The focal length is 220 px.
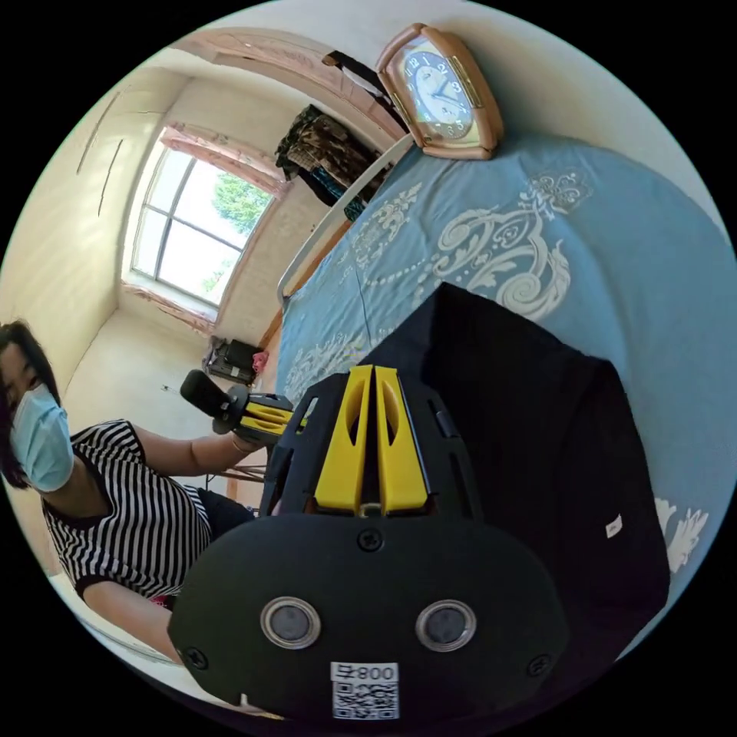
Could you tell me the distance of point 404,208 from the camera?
0.447m

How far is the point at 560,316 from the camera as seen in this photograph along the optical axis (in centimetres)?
15.4

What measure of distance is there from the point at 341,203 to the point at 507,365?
0.784 m

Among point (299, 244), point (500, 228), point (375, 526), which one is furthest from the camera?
point (299, 244)

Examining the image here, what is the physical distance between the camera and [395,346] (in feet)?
1.015

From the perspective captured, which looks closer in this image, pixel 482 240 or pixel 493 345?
pixel 493 345

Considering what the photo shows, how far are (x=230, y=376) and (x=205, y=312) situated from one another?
1301 millimetres

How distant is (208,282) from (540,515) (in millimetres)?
4415

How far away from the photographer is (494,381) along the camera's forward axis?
0.187 meters

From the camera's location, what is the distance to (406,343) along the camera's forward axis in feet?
0.966

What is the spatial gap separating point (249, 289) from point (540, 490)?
12.803ft

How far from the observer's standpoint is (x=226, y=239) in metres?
2.425

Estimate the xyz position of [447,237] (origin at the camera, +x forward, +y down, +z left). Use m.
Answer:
(0.303, -0.230, -0.127)

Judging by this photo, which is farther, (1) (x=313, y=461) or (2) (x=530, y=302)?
(2) (x=530, y=302)

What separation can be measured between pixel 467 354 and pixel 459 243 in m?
0.194

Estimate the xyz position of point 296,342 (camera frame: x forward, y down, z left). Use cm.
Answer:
(67.6, -10.7, 24.7)

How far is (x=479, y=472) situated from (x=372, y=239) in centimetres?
58.6

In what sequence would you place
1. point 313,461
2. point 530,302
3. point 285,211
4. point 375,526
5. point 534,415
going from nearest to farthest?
point 375,526 < point 313,461 < point 534,415 < point 530,302 < point 285,211

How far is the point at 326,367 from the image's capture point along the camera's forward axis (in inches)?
18.37

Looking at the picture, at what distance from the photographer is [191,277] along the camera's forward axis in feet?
8.979

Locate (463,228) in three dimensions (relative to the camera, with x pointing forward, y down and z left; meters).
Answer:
(0.282, -0.238, -0.149)

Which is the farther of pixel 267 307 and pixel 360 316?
pixel 267 307

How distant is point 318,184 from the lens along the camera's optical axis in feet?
5.625
